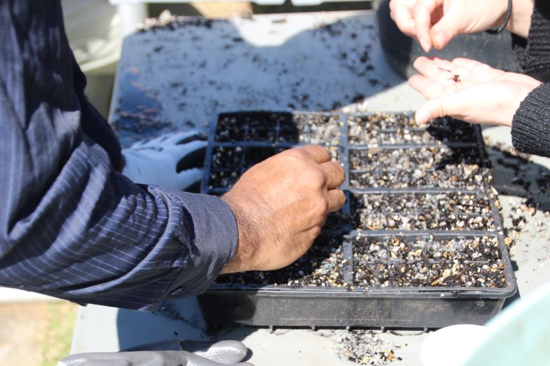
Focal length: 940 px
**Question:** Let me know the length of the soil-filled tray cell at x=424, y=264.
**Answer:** Approx. 13.4 centimetres

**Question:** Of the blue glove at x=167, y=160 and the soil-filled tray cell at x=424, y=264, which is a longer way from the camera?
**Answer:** The blue glove

